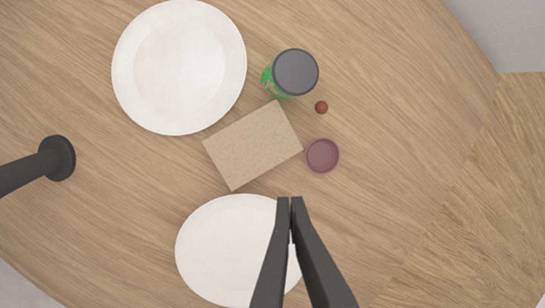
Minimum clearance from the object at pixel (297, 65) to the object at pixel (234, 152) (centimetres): 0.5 cm
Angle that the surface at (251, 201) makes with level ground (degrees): 23 degrees
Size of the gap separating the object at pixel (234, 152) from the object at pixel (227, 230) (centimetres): 1.5 cm
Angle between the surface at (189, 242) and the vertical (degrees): 70 degrees
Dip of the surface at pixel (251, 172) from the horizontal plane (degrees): 0 degrees
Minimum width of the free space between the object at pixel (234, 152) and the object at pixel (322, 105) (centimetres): 5.9 cm
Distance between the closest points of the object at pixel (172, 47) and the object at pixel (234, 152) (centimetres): 1.4 cm
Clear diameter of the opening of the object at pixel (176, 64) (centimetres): 23.4 cm
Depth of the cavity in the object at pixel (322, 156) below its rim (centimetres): 1.5 cm
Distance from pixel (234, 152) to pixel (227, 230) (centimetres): 16.3 cm
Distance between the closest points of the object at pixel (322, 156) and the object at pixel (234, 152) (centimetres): 1.5 cm
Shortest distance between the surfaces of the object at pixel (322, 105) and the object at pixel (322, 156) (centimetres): 4.0 cm
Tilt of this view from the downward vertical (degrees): 14 degrees
